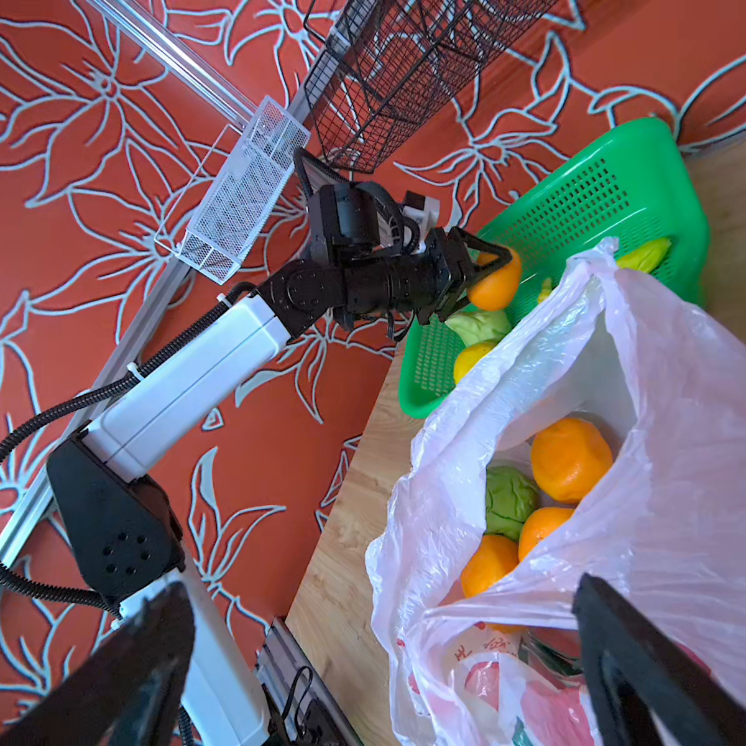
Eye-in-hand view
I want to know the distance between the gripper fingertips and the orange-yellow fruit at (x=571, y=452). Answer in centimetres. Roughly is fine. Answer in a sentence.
It's 33 cm.
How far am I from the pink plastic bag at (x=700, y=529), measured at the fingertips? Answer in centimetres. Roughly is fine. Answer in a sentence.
It's 13 cm.
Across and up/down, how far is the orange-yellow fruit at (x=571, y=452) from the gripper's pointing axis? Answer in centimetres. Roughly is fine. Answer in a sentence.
The gripper should go 17 cm right and 15 cm down.
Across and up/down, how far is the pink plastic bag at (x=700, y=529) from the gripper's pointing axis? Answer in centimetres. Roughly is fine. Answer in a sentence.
The alignment correction needed for the pink plastic bag at (x=700, y=529) in the end effector's frame is 12 cm right and 4 cm down.
